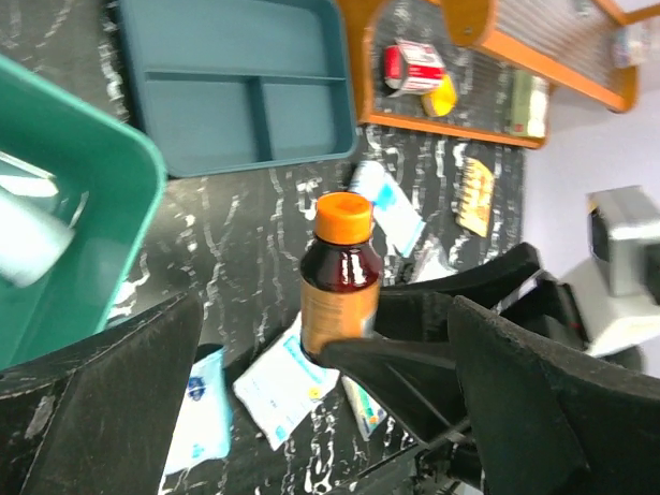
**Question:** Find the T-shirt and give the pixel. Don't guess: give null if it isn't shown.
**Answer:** null

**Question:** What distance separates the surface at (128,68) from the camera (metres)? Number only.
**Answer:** 0.310

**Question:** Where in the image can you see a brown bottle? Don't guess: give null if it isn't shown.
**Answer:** (340,281)

